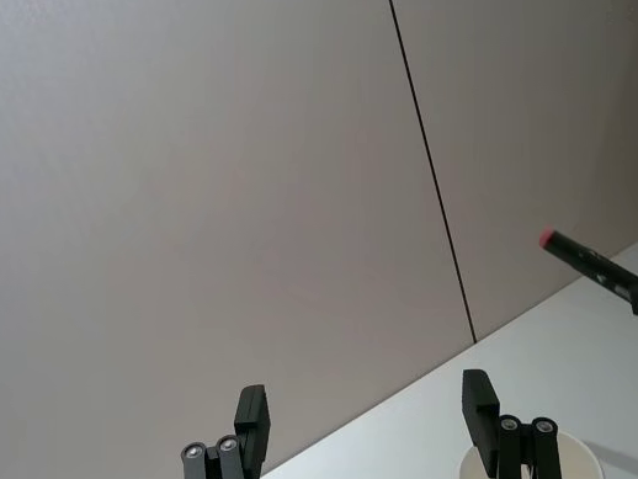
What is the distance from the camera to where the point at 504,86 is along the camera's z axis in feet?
1.977

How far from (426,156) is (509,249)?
183 millimetres

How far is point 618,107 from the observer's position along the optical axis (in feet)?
2.273

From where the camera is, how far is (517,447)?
146 millimetres

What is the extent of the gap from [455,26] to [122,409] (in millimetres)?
547

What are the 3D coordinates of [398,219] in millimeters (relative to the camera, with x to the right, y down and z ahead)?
(93, -23, 563)

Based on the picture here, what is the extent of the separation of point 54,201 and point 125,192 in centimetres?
5.6

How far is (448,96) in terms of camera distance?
1.874 ft

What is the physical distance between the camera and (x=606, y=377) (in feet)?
1.642

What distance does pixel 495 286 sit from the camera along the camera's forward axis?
0.637m

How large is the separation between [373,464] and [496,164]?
38.8 centimetres

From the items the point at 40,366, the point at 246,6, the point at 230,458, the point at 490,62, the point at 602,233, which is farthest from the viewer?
the point at 602,233

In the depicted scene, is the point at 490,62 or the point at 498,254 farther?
the point at 498,254

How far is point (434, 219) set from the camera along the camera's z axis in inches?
22.96

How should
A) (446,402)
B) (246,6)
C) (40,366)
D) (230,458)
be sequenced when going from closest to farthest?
(230,458), (40,366), (246,6), (446,402)

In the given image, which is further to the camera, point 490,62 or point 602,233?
point 602,233

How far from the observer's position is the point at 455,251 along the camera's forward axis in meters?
0.603

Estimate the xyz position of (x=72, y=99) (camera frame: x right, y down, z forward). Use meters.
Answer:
(-0.209, -0.119, 0.420)

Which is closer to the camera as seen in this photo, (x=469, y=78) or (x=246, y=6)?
(x=246, y=6)

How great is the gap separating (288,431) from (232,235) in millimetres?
228

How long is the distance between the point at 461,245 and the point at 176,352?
35.6cm

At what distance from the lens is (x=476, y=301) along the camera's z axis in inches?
24.63

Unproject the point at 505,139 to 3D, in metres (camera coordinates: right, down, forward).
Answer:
(0.242, -0.129, 0.614)
